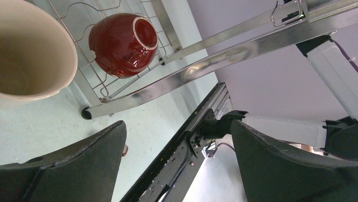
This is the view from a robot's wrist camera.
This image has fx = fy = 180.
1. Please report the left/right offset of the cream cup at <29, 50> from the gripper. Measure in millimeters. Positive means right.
-180
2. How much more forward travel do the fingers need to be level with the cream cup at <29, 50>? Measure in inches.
4.2
